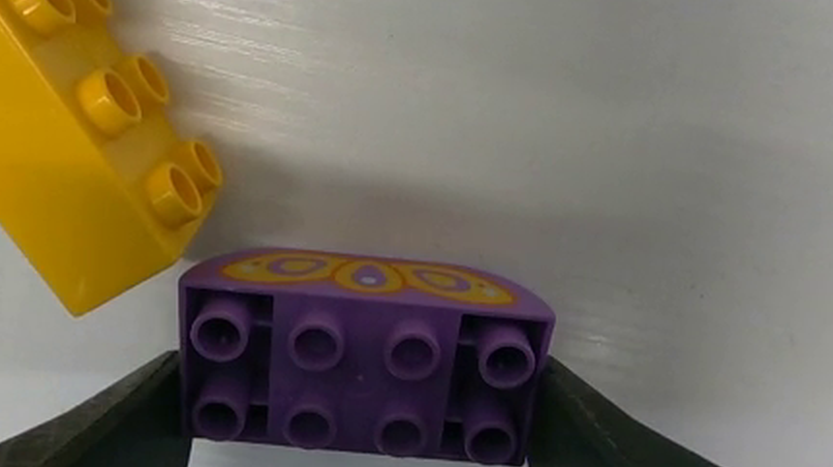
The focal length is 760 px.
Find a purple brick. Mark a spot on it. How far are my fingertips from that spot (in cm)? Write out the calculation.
Where the fingertips would meet: at (357, 373), depth ≈ 14.9 cm
Purple brick: at (361, 369), depth ≈ 12.8 cm
Forward = object depth - fingertip depth = 12.8 - 14.9 = -2.1 cm
Right of the fingertips ≈ 0.2 cm
Down from the fingertips ≈ -0.3 cm
Distance = sqrt(forward^2 + right^2 + down^2) = sqrt((-2.1)^2 + 0.2^2 + (-0.3)^2) = 2.1 cm
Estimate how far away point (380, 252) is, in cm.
14.3
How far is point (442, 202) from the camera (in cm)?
13.9
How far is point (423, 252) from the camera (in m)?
0.143
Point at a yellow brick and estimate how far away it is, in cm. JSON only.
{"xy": [4, 70], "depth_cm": 9.9}
